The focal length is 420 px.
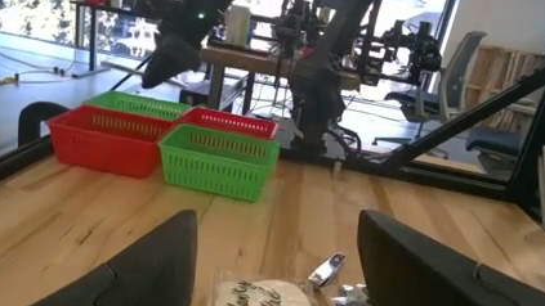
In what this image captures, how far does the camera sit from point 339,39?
0.699 m

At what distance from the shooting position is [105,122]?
0.633 m

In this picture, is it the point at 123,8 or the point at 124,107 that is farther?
the point at 123,8

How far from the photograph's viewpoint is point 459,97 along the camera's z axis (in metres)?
3.306

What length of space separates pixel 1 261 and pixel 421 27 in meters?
2.065

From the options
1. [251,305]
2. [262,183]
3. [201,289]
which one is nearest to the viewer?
[251,305]

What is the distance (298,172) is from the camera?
2.242 feet

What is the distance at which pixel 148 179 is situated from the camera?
1.821 ft

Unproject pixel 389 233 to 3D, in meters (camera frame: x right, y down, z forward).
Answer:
(0.025, 0.017, 0.091)

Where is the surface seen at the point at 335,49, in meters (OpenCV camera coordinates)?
(0.104, -0.173, 0.702)

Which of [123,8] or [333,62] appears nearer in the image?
[333,62]

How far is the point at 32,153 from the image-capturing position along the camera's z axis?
53.7cm

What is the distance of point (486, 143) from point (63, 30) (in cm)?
396.1

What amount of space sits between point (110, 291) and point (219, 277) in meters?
0.344

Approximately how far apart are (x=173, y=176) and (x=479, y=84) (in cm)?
479.4

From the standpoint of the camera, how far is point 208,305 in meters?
0.353

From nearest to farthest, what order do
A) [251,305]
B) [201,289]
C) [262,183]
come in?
[251,305] → [201,289] → [262,183]

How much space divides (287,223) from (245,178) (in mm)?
77

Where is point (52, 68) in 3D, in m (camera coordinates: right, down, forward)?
(-2.239, -0.857, 4.095)

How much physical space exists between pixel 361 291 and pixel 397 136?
3.492m

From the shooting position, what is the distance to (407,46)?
2114 mm

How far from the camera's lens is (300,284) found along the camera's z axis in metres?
0.403

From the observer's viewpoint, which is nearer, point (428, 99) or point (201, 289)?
point (201, 289)
